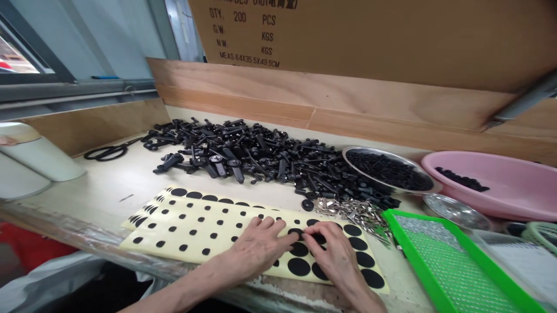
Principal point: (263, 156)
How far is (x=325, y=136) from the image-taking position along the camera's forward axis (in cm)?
57.3

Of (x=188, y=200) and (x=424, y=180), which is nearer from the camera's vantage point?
(x=188, y=200)

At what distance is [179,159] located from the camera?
0.439 metres

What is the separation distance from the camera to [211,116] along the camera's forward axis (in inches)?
25.67

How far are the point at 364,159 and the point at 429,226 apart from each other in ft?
0.985

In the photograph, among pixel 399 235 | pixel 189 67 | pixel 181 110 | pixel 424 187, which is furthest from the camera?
pixel 181 110

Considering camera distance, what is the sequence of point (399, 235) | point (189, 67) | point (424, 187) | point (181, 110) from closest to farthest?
point (399, 235), point (424, 187), point (189, 67), point (181, 110)

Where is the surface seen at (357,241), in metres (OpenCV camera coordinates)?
(0.203, 0.244, 0.292)

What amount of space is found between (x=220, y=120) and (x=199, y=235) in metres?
0.580

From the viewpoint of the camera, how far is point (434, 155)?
0.502 metres

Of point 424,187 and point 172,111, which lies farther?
point 172,111

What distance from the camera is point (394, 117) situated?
45.0 centimetres

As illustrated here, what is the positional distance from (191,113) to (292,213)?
28.19 inches

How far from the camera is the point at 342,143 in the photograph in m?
0.568

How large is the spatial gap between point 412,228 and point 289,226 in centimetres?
30.6

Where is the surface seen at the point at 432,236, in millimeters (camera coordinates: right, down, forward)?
(396, 251, 318)

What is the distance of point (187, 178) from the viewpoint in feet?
1.353

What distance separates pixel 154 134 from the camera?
59.0 cm

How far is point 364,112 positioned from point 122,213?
777mm

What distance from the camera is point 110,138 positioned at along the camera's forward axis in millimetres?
506

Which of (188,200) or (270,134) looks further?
(270,134)

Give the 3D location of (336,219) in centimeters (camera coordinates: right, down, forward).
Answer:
(18.2, 21.1, 33.8)

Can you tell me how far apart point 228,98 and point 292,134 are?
33.6 centimetres
